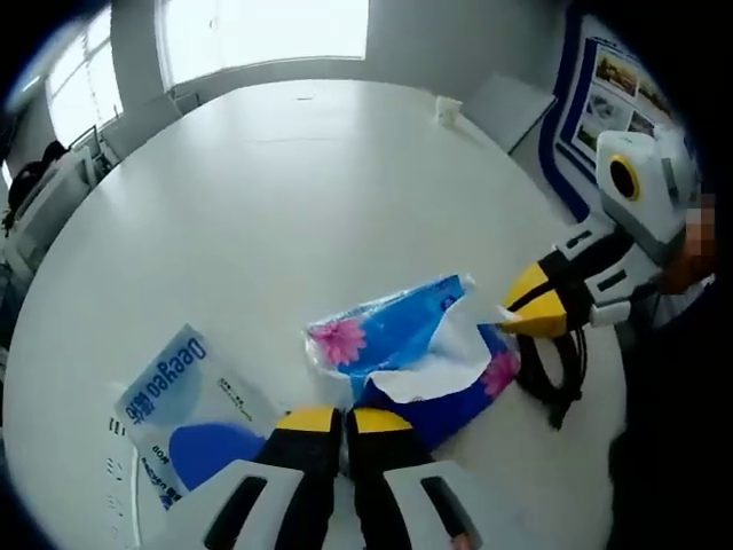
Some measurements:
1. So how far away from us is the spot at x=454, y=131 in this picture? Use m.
0.441 m
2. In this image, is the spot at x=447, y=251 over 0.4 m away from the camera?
no
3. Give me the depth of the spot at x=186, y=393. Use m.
0.133 m
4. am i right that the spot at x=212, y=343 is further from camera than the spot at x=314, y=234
no
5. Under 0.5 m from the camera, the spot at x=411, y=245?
yes
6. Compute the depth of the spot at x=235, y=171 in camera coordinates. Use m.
0.322 m
